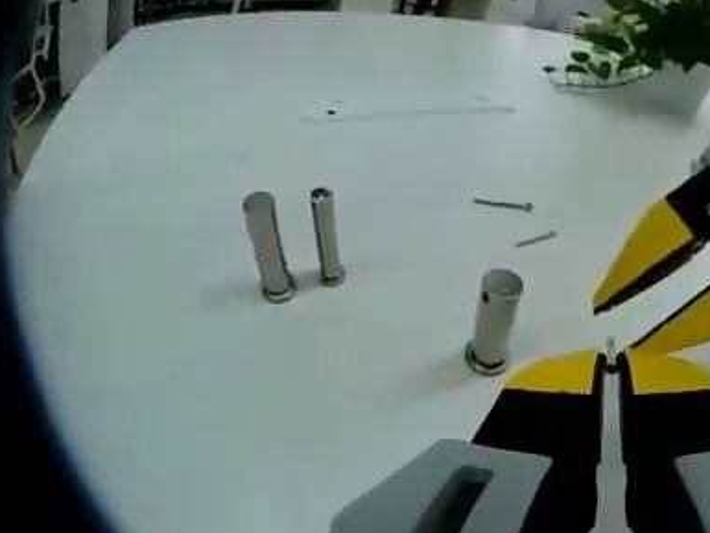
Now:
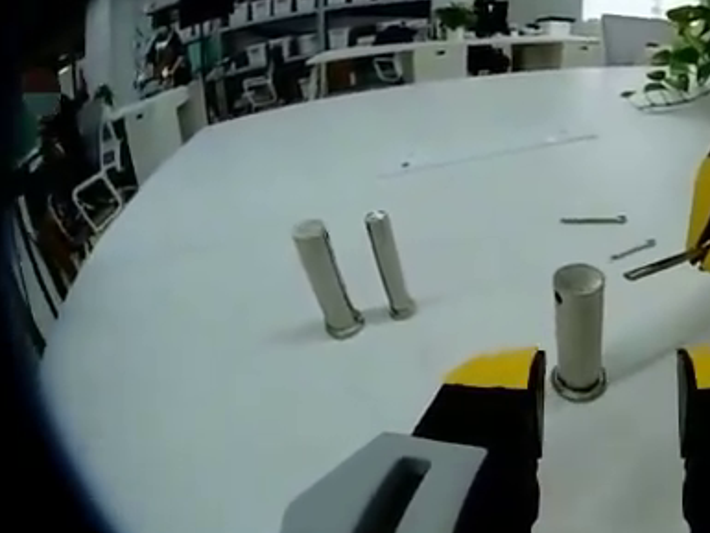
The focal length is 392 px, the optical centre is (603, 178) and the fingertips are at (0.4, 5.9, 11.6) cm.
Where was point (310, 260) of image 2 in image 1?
[256, 227]
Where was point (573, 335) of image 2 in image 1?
[491, 326]
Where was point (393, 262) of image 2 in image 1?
[331, 237]
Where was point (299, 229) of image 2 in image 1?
[249, 199]
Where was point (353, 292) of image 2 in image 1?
[289, 257]
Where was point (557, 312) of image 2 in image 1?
[480, 307]
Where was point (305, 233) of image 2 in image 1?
[254, 203]
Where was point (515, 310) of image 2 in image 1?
[433, 287]
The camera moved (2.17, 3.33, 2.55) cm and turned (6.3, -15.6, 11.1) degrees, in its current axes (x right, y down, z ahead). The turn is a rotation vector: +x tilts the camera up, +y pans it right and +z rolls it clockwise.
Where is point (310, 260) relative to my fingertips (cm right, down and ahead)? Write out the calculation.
Same point in image 1: (256, 227)
Lens distortion: too large to triangulate
Estimated depth ≈ 15.0 cm
Right of the camera ≈ -14.4 cm
Down from the camera ≈ 4.1 cm
Offset = (right, down, depth) - fingertips = (-14.4, 4.1, 15.0) - (0.4, 5.9, 11.6) = (-14.8, -1.8, 3.4) cm
Is that point where the fingertips would close? no
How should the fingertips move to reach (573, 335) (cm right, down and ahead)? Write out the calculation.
Same point in image 1: (491, 326)
Lens distortion: too large to triangulate
Estimated depth ≈ 14.4 cm
Right of the camera ≈ -1.2 cm
Down from the camera ≈ 6.1 cm
Offset = (right, down, depth) - fingertips = (-1.2, 6.1, 14.4) - (0.4, 5.9, 11.6) = (-1.6, 0.2, 2.8) cm
Is that point where the fingertips would close? no
